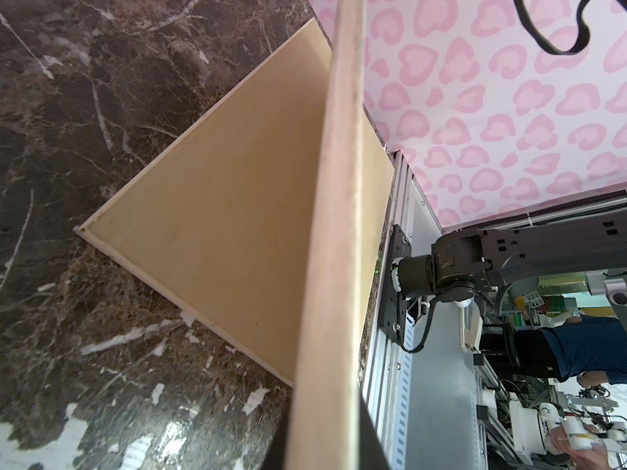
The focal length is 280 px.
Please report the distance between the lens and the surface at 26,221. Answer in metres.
0.154
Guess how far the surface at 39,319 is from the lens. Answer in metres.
0.151
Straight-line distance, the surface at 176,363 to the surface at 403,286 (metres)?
0.355
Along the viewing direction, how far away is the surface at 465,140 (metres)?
0.614
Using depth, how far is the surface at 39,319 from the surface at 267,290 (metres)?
0.148
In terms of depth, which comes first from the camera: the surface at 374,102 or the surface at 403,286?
surface at 403,286
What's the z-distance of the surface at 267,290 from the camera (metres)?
0.260
